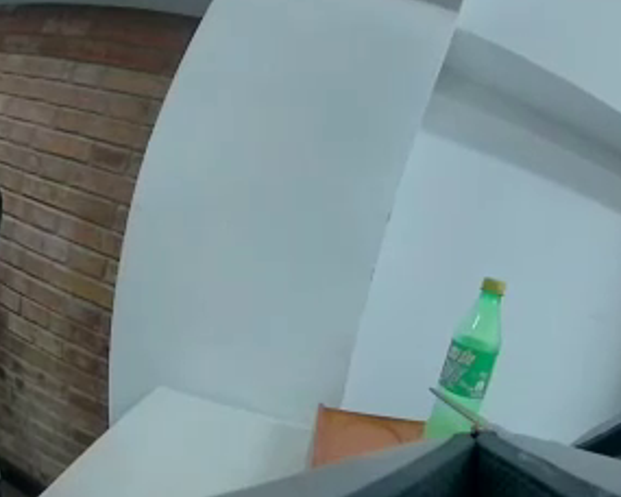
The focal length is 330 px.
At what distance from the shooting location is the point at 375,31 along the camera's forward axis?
48.6cm

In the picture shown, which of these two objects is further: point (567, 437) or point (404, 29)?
point (567, 437)

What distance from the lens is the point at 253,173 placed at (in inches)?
20.59

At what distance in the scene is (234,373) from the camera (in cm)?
53.2

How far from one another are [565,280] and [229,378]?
0.725 m

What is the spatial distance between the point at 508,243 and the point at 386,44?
467 mm

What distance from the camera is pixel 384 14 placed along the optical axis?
1.586ft

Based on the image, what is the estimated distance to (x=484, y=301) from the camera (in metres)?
0.338

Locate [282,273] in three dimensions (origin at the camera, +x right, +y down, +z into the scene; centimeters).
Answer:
(-4.2, 3.7, 51.5)

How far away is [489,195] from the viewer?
2.060 feet

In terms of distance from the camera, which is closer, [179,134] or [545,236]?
[179,134]

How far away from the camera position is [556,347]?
60.3cm

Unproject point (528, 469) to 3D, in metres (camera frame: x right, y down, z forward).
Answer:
(0.046, 0.054, 0.055)

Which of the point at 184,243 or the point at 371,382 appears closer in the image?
the point at 184,243

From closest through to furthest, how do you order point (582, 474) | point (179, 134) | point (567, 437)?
point (582, 474)
point (179, 134)
point (567, 437)

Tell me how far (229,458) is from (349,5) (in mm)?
679

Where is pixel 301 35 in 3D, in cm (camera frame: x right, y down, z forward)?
(-3.7, -33.4, 51.0)

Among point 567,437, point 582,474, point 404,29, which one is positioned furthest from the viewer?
point 567,437

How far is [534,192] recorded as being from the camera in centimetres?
60.7

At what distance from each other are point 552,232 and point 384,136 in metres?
0.461

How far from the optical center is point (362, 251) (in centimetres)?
49.0

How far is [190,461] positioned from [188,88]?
52.6 cm

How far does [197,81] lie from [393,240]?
0.452 m
